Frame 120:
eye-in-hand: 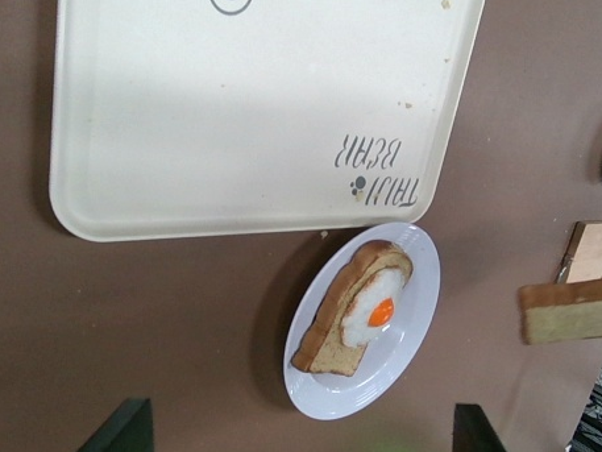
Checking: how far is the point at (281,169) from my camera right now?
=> Close to 41.9 cm.
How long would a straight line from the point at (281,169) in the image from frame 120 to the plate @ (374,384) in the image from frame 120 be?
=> It comes to 28.4 cm.
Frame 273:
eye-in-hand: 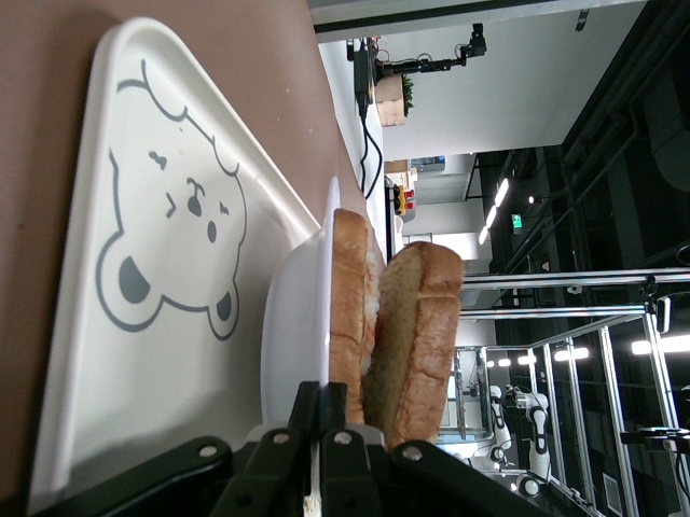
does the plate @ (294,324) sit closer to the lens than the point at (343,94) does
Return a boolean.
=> True
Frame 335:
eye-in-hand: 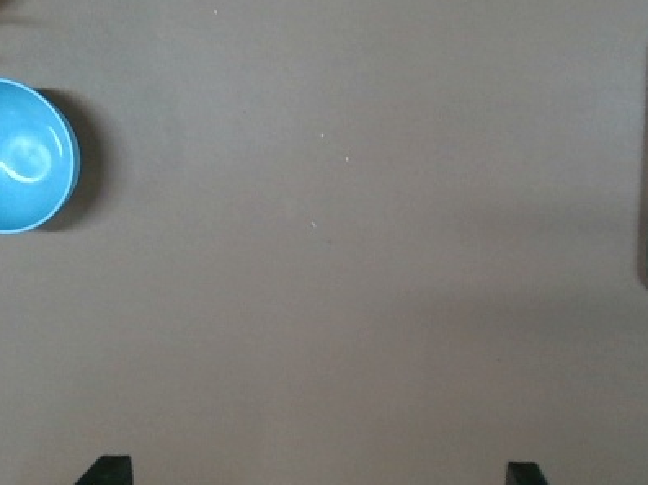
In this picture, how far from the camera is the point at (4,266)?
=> About 64.1 cm.
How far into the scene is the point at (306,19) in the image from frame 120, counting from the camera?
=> Estimated at 38.6 cm.
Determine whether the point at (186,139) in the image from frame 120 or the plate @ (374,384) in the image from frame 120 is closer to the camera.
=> The closer one is the point at (186,139) in the image from frame 120.
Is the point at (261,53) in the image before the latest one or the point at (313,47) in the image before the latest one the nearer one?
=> The point at (261,53) in the image before the latest one, by the look of it.
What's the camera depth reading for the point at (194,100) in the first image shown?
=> The point at (194,100) in the first image shown sits about 35.4 cm away.
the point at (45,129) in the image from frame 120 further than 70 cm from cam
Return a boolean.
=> False
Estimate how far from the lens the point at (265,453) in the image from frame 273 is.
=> 11.1 cm.
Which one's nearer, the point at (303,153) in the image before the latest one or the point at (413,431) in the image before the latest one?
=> The point at (413,431) in the image before the latest one sits closer.
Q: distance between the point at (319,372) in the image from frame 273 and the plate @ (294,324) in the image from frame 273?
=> I get 2.6 cm.
